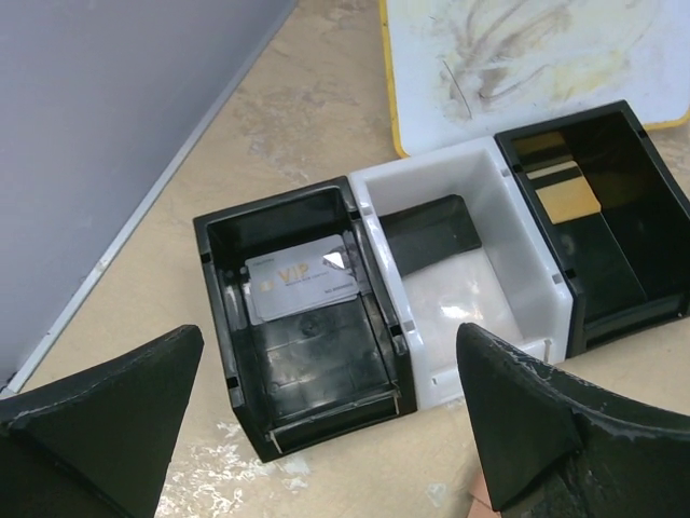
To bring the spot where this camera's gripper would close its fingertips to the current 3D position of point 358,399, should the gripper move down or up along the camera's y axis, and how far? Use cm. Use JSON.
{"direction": "down", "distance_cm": 7.6}

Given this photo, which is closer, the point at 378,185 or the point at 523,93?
the point at 378,185

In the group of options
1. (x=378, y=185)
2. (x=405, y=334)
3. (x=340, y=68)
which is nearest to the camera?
(x=405, y=334)

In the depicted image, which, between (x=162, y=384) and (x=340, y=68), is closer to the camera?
(x=162, y=384)

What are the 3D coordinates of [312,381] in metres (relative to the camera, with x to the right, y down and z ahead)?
(-0.032, 0.098, 0.347)

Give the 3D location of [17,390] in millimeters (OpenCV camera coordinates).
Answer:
(-281, 108, 351)

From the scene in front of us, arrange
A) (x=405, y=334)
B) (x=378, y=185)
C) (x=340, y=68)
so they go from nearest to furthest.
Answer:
(x=405, y=334)
(x=378, y=185)
(x=340, y=68)

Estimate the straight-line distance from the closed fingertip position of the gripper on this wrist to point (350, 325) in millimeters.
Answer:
216

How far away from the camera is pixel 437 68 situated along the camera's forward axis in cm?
36.3

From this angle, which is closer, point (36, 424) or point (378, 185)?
point (36, 424)

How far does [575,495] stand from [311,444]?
261 mm

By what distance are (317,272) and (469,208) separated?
151 mm

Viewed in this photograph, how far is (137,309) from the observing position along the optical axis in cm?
36.7

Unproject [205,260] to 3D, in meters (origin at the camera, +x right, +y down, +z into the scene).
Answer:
(-0.104, -0.001, 0.301)

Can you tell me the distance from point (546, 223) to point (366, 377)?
185 millimetres

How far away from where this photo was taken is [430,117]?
14.67 inches

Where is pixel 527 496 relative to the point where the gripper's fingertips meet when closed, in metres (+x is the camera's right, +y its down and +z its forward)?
(0.047, 0.027, -0.057)

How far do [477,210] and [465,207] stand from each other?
0.014 metres

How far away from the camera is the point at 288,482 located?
0.324 metres

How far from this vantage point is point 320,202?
1.097 feet

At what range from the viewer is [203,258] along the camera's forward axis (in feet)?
0.988

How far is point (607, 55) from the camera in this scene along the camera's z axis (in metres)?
0.379

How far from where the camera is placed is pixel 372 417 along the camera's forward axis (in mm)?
309

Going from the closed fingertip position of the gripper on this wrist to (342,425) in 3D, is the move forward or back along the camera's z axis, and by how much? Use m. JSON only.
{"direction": "forward", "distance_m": 0.158}

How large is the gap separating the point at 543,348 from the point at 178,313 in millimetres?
302

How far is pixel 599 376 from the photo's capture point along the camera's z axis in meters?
0.350

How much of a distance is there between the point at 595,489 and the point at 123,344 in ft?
1.230
